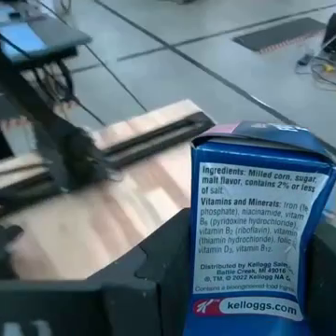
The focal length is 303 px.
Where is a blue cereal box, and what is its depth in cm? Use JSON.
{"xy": [255, 224], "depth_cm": 8.5}
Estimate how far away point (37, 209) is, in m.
0.65
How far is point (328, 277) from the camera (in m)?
0.07
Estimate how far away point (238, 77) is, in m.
2.87
